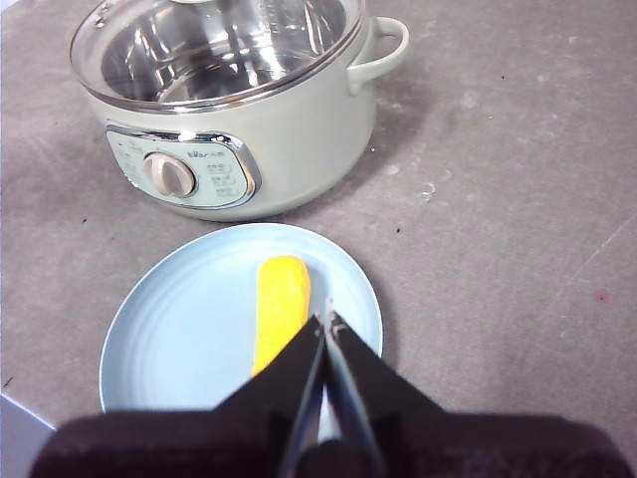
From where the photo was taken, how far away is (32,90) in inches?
23.29

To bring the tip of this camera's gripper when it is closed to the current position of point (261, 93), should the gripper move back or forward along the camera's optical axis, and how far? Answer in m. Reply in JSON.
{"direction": "forward", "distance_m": 0.166}

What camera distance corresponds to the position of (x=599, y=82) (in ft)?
1.518

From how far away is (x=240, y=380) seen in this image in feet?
1.047

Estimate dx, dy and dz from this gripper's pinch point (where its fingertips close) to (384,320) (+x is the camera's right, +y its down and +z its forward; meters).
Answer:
(0.044, 0.036, 0.204)

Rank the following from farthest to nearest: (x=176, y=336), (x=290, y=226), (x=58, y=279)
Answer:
(x=58, y=279) → (x=290, y=226) → (x=176, y=336)

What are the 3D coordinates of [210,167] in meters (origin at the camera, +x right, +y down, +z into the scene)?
(-0.084, -0.051, 0.327)

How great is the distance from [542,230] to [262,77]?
31.8 centimetres

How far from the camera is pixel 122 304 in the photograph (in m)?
0.342

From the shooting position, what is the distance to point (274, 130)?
320 millimetres

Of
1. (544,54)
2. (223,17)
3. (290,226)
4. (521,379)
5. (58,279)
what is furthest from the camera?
(544,54)

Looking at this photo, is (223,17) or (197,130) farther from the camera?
(223,17)

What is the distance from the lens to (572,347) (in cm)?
30.9

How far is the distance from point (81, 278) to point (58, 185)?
5.29 inches

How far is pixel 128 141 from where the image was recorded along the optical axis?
33.0 cm

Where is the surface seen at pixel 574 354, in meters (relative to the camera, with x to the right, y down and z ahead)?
(0.168, 0.079, 0.306)

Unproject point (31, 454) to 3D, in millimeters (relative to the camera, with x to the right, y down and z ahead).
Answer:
(-203, 150, 308)

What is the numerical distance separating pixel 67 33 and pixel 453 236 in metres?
0.655

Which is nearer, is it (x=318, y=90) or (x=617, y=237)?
(x=318, y=90)

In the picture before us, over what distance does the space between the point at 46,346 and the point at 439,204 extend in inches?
13.58

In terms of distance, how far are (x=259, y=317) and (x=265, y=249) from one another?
2.81 inches

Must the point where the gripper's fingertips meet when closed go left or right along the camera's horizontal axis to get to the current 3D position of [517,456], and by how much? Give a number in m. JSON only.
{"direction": "right", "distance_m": 0.023}

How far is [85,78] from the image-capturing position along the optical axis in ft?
1.130

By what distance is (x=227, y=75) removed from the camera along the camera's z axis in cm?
47.7

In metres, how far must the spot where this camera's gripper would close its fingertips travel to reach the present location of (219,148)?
0.216

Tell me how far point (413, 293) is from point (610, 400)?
143 millimetres

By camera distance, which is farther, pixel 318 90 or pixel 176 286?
pixel 176 286
